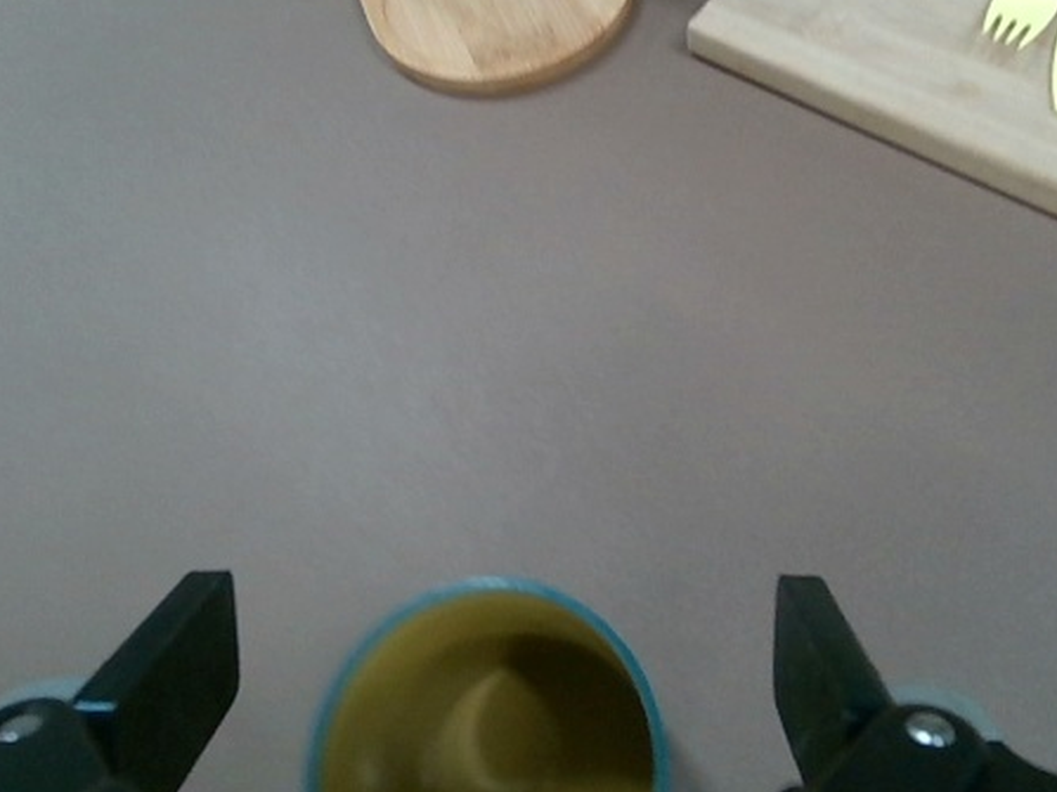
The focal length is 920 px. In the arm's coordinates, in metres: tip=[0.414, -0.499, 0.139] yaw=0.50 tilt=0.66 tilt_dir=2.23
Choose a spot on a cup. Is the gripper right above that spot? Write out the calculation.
Cup: at (495, 715)
Going straight down, the gripper lands at: (592, 722)
Error right in the image ≈ -0.031 m
Error up in the image ≈ 0.003 m
Image right, in the arm's axes = (cos(yaw), sin(yaw)) = (cos(0.50), sin(0.50)) = (0.878, 0.479)
Image up, in the arm's axes = (-sin(yaw), cos(yaw)) = (-0.479, 0.878)
Move = error right × image right + error up × image up = -0.031 × (0.878, 0.479) + 0.003 × (-0.479, 0.878) = (-0.029, -0.012) m
New position = tip + move = (0.414, -0.499) + (-0.029, -0.012) = (0.385, -0.511) m
Length of the move = √((-0.029)² + (-0.012)²) = 0.031 m
Lined up (within 0.02 m)? 0.031 ≥ 0.02, so no
